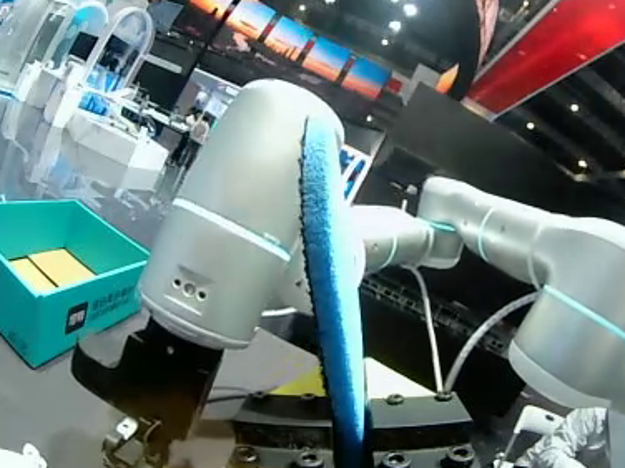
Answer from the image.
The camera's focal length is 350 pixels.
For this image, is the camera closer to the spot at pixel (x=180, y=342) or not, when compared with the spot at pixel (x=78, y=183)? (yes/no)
Yes.
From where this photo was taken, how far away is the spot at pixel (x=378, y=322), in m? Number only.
2.33
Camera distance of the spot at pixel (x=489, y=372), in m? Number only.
2.25
